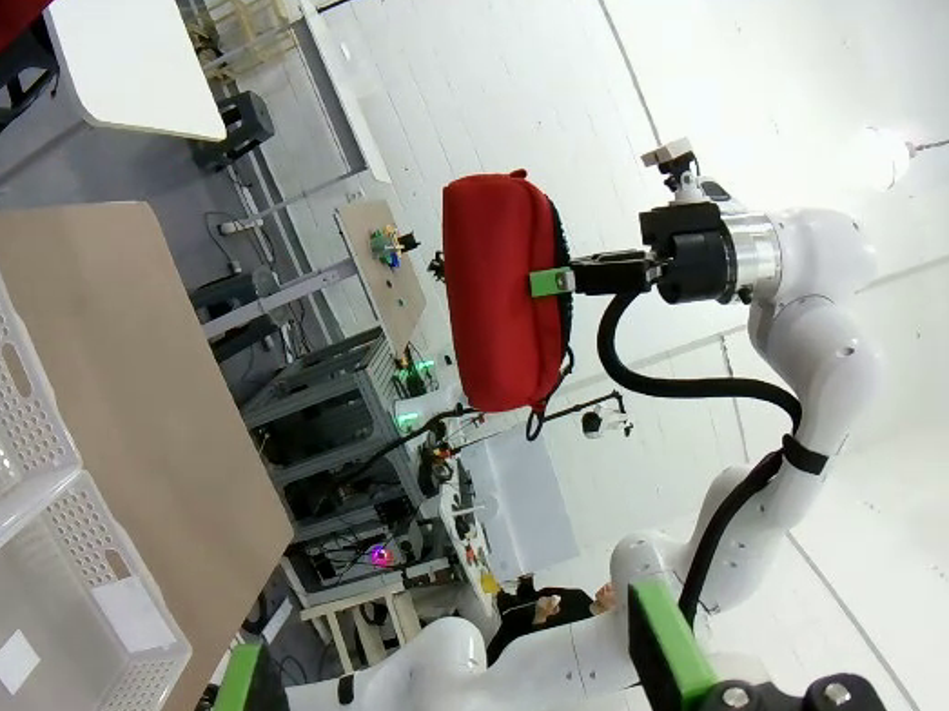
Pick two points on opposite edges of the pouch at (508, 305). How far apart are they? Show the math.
Actual span ≈ 20.5 cm
Endpoints: (497, 174), (517, 409)
Span in pixels = √((517 − 497)² + (409 − 174)²) = 236 px
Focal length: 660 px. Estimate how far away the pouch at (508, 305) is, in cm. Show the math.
Distance from the camera = focal length × actual span / span in pixels = 660 × 20.5 / 236 = 57.3 cm
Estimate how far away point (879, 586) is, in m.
2.823
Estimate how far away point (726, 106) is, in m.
3.319
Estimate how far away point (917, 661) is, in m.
2.293
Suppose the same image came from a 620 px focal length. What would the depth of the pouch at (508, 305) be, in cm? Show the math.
Distance from the camera = focal length × actual span / span in pixels = 620 × 20.5 / 236 = 53.9 cm
